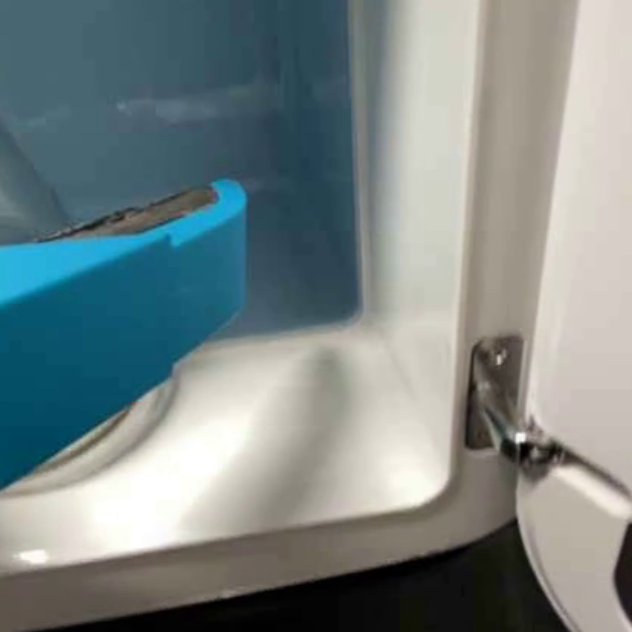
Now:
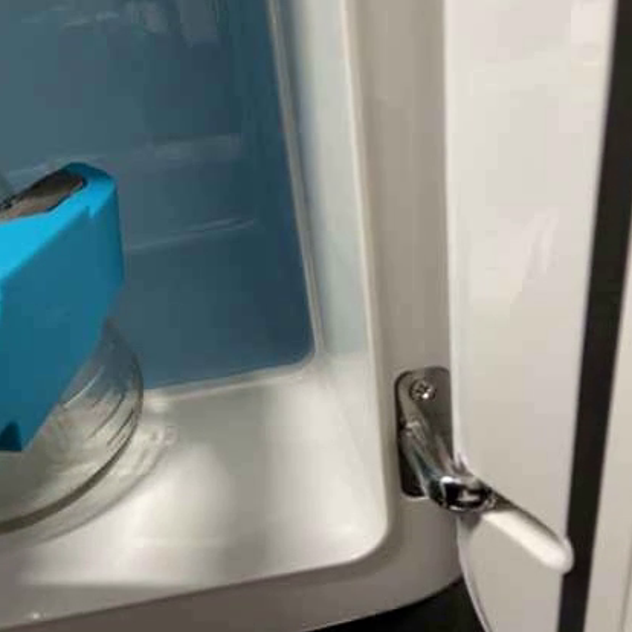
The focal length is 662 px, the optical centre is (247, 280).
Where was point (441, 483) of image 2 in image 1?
[516, 441]
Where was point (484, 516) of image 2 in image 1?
[551, 471]
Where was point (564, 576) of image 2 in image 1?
[629, 525]
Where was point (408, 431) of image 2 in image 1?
[479, 392]
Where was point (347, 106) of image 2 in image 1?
[462, 91]
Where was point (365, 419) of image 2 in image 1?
[432, 380]
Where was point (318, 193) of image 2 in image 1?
[391, 165]
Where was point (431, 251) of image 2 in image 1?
[527, 230]
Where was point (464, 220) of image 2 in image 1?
[572, 205]
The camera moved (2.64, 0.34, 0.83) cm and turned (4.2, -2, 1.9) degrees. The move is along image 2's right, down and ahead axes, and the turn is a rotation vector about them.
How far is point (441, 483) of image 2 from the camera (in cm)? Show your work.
Match in image 1: (516, 441)
Lens distortion: small
Corrected for the turn = (516, 441) rotated by (-4.2, 2, -1.9) degrees = (555, 487)
Disparity in x = 555 − 441 = 114 px
Pixels from centre = 555 − 247 = 308 px
Depth = (focal length × move right − pixels from centre × move ahead) / disparity = (662 × 2.64 − 308 × 0.83) / 114 = (1747.68 − 255.64) / 114 = 1492.04 / 114 = 13.1 cm
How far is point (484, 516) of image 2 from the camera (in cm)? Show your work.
Match in image 1: (551, 471)
Lens distortion: small
Corrected for the turn = (551, 471) rotated by (-4.2, 2, -1.9) degrees = (595, 518)
Disparity in x = 595 − 484 = 111 px
Pixels from centre = 595 − 247 = 348 px
Depth = (focal length × move right − pixels from centre × move ahead) / disparity = (662 × 2.64 − 348 × 0.83) / 111 = (1747.68 − 288.84) / 111 = 1458.84 / 111 = 13.1 cm
